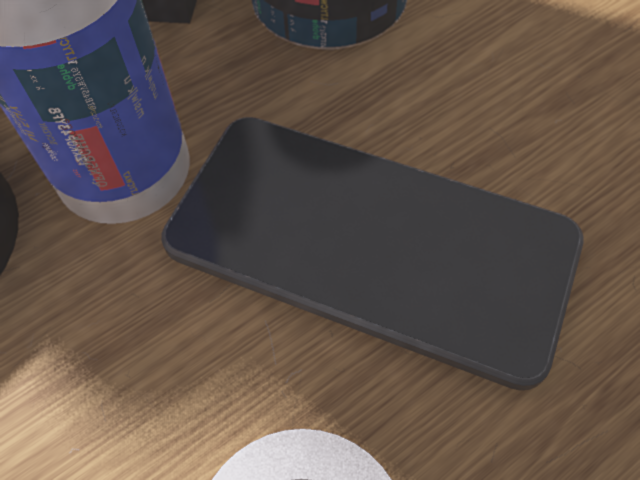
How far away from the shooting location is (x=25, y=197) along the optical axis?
26.4cm

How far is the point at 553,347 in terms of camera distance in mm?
218

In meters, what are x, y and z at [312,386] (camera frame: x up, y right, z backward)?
(-0.049, -0.003, -0.222)

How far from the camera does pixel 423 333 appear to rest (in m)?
0.222

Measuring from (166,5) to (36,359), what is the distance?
0.554 ft

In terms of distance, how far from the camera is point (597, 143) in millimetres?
270

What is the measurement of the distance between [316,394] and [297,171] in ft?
0.284

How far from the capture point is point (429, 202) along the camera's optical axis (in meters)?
0.248

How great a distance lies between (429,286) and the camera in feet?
0.756

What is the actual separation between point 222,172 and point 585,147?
0.147 metres

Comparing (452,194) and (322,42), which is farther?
(322,42)

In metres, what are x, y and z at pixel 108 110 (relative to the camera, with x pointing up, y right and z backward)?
(0.041, -0.066, -0.208)

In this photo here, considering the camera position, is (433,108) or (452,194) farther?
(433,108)

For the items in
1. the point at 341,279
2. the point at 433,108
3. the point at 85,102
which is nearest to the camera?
the point at 85,102

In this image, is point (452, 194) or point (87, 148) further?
point (452, 194)

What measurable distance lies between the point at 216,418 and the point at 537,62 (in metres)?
0.205

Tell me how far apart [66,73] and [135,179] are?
0.056 meters

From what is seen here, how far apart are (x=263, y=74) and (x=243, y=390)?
0.144 metres

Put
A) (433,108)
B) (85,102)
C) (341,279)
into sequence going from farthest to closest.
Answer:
1. (433,108)
2. (341,279)
3. (85,102)

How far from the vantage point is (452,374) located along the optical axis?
22.3 centimetres

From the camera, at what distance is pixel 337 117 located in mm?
281

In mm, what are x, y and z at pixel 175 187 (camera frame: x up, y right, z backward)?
(21, -57, -260)

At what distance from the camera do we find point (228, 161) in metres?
0.260
